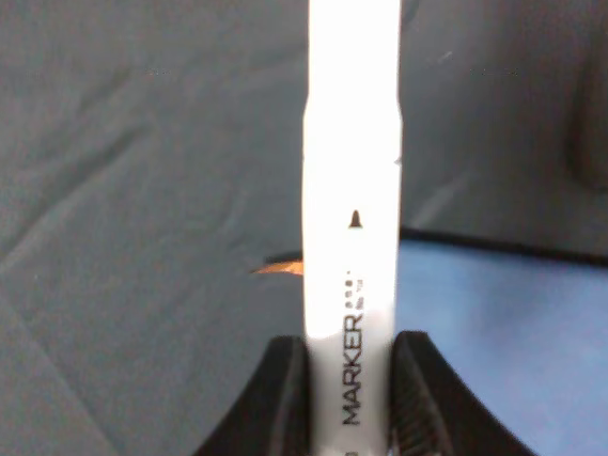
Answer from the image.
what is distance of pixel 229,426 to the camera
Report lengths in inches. about 3.2 inches
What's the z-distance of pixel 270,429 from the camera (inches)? about 3.2 inches
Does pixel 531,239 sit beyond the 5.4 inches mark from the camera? yes
